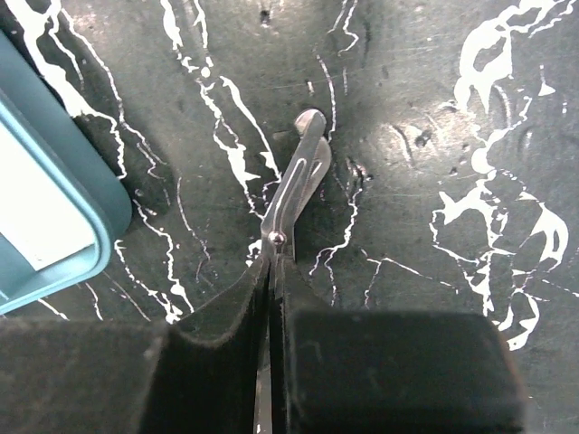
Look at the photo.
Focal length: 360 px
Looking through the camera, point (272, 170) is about 141 millimeters away.
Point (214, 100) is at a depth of 130 millimeters.
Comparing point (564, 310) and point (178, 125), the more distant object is point (564, 310).
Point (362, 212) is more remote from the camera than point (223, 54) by 24 millimeters.
